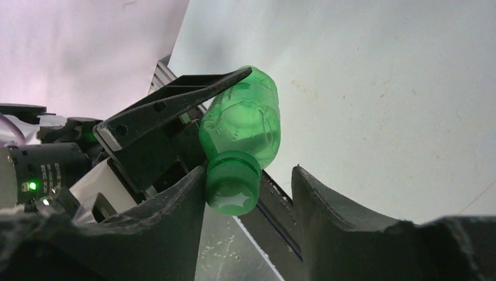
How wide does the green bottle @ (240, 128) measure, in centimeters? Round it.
6 centimeters
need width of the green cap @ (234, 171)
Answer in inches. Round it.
1 inch
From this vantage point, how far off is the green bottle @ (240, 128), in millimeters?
170 millimeters
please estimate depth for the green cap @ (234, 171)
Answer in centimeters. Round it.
13 centimeters
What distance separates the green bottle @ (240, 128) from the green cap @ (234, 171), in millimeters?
45 millimeters
